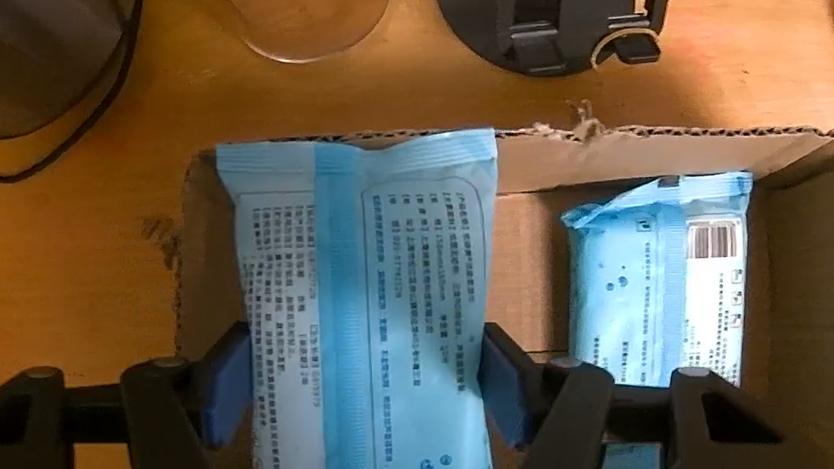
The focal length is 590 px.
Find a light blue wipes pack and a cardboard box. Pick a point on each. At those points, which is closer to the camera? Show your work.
Light blue wipes pack: at (363, 252), depth ≈ 13.2 cm
Cardboard box: at (823, 295), depth ≈ 16.9 cm
Compare the depths: 13.2 < 16.9
Closer to the camera: light blue wipes pack
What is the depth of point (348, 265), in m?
0.13
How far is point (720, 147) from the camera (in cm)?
16.3
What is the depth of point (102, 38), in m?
0.21
